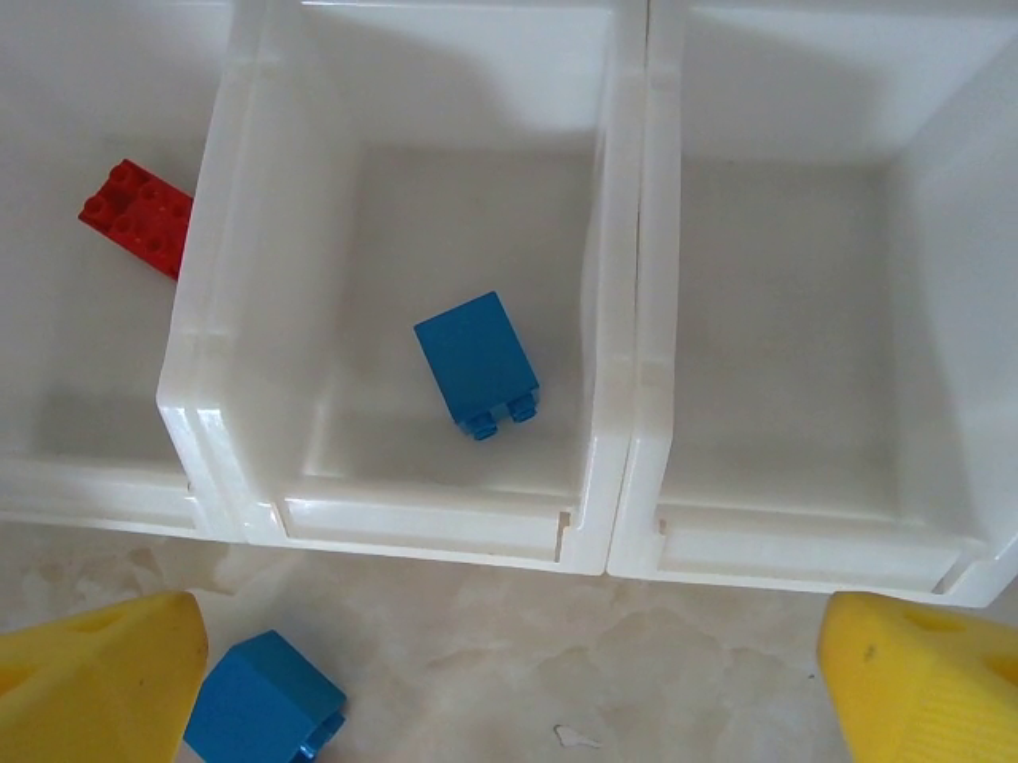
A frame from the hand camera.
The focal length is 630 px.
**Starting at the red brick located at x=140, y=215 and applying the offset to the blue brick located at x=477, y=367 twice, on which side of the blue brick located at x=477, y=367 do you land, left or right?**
right

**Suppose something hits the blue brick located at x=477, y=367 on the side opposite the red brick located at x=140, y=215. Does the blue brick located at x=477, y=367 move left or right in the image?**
left

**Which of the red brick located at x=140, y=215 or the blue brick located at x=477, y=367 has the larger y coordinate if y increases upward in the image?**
the red brick

